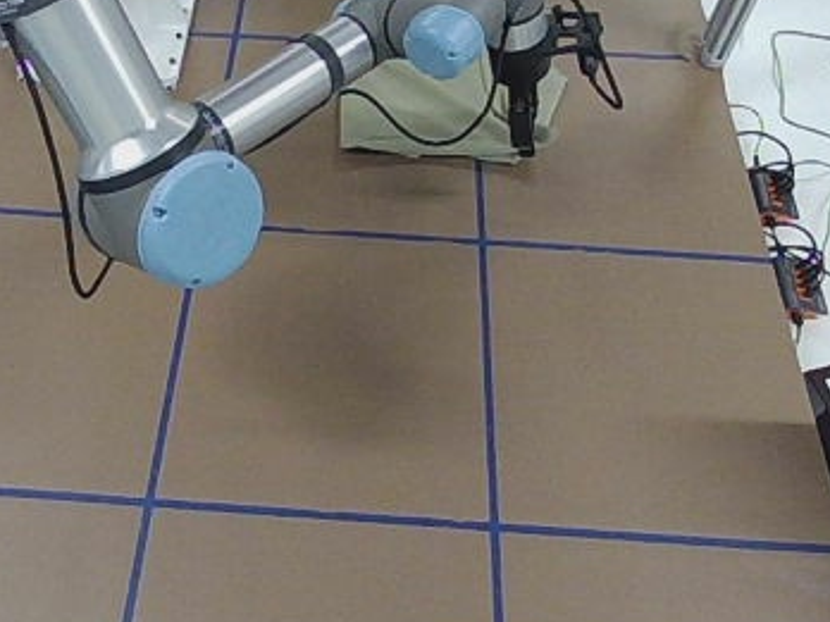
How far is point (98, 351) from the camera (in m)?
1.130
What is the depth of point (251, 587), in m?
0.965
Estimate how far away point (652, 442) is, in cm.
106.6
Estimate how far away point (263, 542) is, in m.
0.993
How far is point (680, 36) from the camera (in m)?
1.471
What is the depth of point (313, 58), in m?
0.965
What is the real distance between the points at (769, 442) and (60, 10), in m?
0.935
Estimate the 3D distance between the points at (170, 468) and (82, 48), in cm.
55.8
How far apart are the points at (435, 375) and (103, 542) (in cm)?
44.4
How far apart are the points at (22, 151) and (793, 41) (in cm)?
138.0
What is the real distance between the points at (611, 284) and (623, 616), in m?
0.432
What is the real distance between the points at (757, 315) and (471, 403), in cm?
41.0
